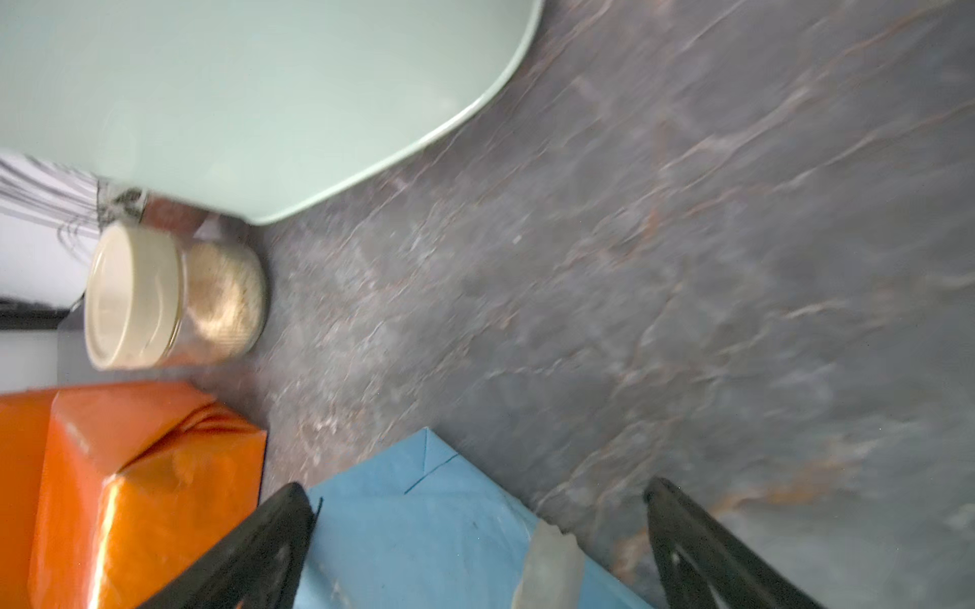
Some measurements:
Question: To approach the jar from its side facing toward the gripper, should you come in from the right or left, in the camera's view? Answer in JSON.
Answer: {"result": "right"}

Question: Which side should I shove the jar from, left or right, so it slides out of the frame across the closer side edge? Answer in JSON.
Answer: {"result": "right"}

